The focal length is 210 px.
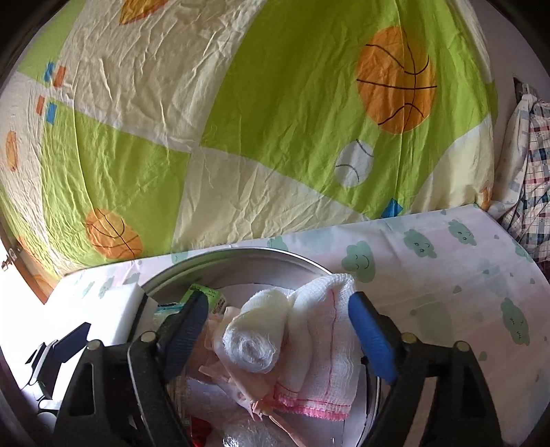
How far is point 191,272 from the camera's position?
0.235 meters

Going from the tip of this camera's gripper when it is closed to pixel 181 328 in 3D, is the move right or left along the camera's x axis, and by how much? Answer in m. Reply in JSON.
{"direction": "left", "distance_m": 0.043}

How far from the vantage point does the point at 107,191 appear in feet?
0.861

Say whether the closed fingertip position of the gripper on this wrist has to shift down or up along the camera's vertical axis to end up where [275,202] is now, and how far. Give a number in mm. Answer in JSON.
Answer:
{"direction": "up", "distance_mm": 89}

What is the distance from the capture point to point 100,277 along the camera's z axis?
375 millimetres

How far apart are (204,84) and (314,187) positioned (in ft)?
0.684

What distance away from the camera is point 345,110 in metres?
0.229

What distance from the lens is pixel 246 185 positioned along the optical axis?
30.4 cm

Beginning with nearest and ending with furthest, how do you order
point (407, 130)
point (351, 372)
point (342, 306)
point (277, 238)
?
point (351, 372) → point (342, 306) → point (407, 130) → point (277, 238)

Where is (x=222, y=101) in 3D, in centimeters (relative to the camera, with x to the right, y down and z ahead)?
(-6.6, -16.4, 21.3)

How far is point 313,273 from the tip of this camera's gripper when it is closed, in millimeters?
73

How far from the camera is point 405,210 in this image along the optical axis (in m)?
0.309

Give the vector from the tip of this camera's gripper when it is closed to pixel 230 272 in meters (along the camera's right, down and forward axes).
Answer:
(-0.057, 0.006, 0.115)

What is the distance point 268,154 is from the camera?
0.276 metres

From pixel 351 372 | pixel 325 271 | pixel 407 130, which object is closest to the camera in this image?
pixel 351 372

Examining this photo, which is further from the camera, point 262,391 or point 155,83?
point 155,83

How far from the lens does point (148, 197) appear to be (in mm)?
285

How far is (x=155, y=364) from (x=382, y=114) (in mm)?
325

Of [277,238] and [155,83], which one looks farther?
[277,238]

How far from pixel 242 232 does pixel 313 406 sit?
29.4cm

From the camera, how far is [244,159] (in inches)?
10.94

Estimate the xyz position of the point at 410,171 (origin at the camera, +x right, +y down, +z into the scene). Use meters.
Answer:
(0.207, -0.101, 0.268)

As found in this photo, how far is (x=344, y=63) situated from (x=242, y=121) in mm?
156

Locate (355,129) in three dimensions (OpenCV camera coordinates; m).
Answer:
(0.104, -0.143, 0.243)

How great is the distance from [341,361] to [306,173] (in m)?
0.247

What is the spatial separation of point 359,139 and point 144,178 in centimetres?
31.3

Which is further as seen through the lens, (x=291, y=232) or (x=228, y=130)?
(x=291, y=232)
